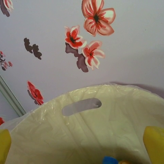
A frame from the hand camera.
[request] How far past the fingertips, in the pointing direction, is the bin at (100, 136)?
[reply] Looks like 6in.
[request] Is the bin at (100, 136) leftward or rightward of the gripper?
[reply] I'm going with right.
